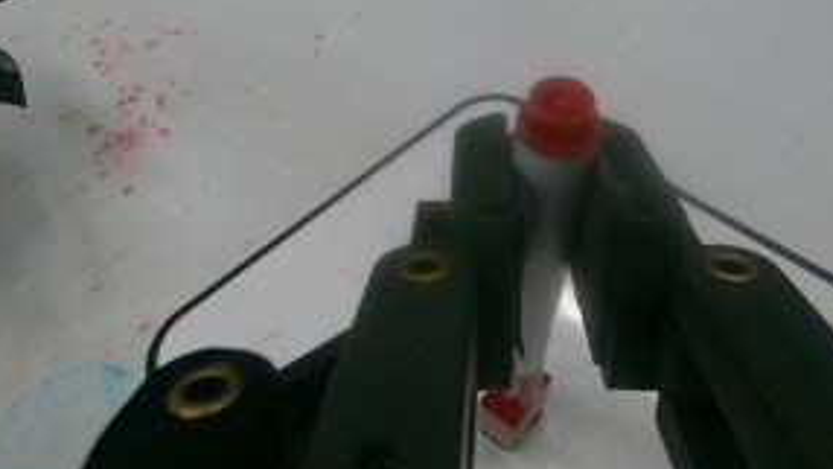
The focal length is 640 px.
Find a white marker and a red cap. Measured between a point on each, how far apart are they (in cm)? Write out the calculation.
White marker: at (543, 240), depth ≈ 9.6 cm
Red cap: at (560, 117), depth ≈ 8.7 cm
Difference across the image ≈ 1.8 cm
Depth difference = 9.6 - 8.7 = 0.9 cm
Straight-line distance = √(difference across the image² + depth difference²) = √(1.8² + 0.9²) = 2.0 cm
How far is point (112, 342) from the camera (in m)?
0.203
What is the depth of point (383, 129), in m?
0.257
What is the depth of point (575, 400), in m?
0.169
